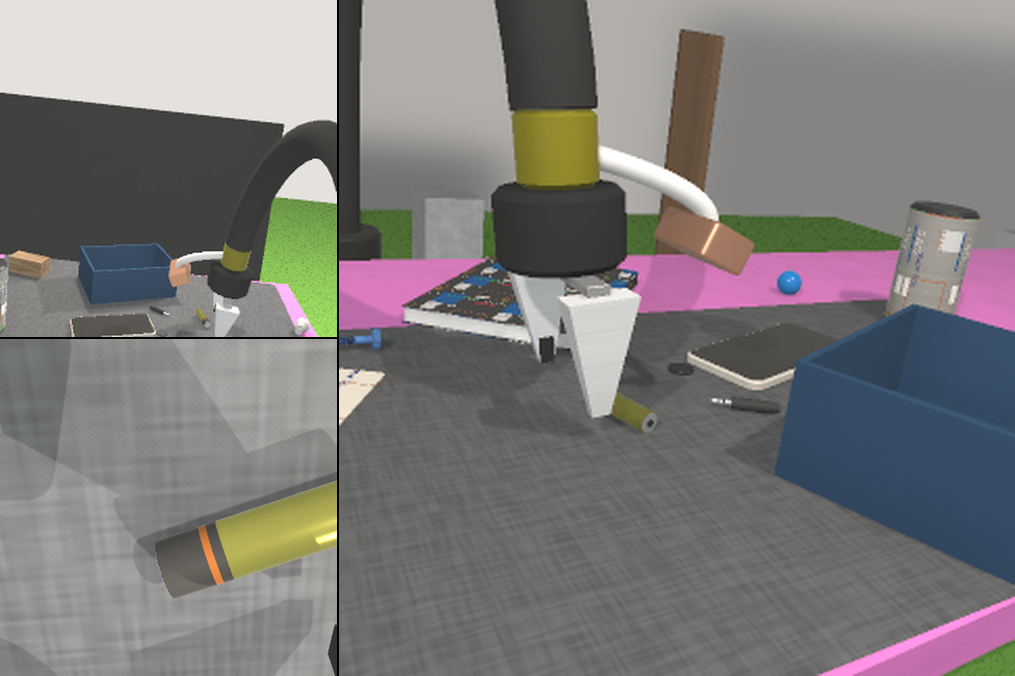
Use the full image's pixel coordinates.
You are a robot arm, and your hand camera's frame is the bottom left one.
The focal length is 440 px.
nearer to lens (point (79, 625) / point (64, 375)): point (64, 375)
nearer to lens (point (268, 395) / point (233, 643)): point (268, 395)
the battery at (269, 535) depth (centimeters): 10
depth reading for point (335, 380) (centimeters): 9
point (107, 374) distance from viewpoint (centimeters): 9
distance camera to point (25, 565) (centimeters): 11
